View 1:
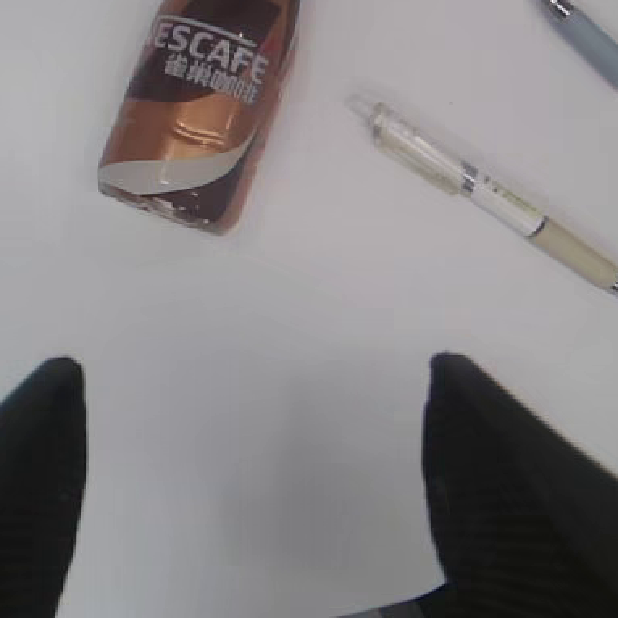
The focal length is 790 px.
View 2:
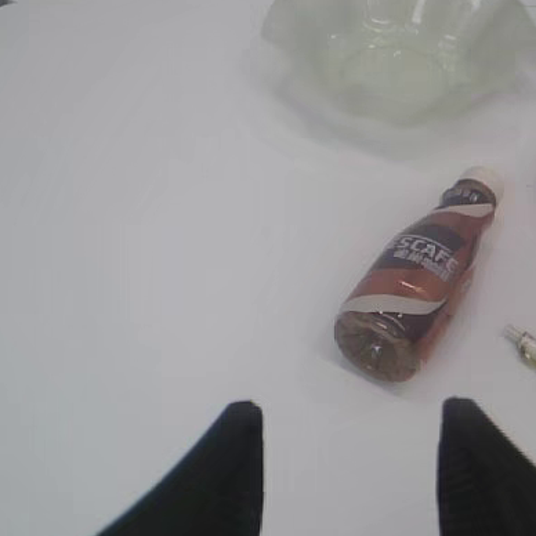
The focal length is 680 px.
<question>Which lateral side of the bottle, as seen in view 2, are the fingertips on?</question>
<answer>Left</answer>
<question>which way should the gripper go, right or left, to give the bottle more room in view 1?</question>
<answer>Right</answer>
